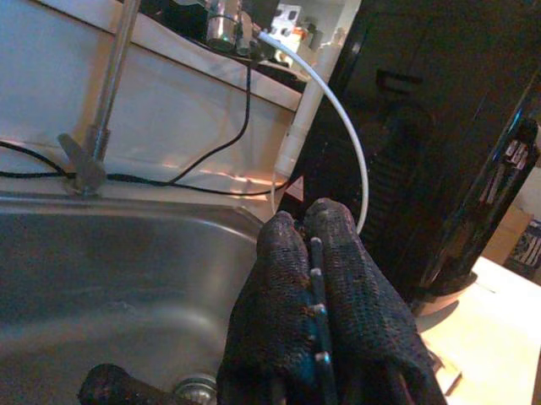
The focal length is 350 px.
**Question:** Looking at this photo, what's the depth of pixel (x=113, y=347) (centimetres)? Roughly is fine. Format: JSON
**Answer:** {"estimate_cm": 47}

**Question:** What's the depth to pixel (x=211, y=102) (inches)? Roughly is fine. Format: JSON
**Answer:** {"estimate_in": 22}

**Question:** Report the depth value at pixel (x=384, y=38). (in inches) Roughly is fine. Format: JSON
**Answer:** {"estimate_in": 18}

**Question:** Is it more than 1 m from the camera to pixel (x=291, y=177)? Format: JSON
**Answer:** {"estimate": false}

